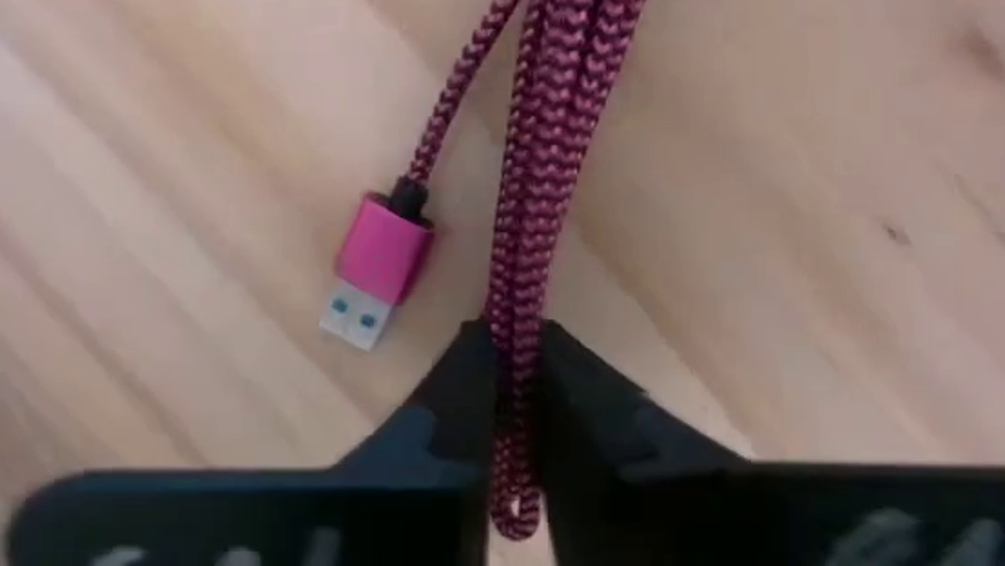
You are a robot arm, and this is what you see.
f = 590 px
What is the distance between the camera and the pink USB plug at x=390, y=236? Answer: 95 millimetres
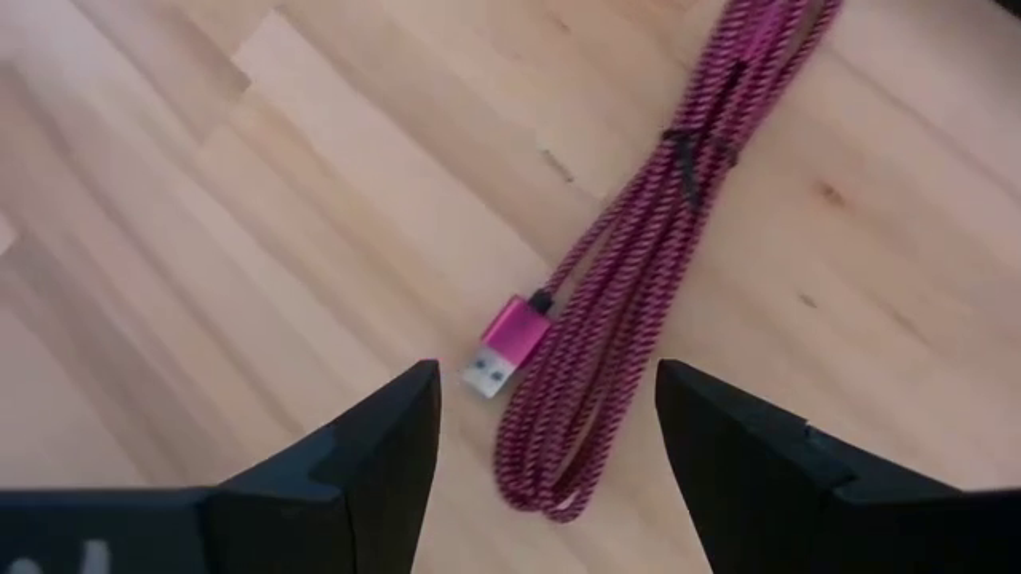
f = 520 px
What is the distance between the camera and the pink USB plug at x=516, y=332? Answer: 147 millimetres
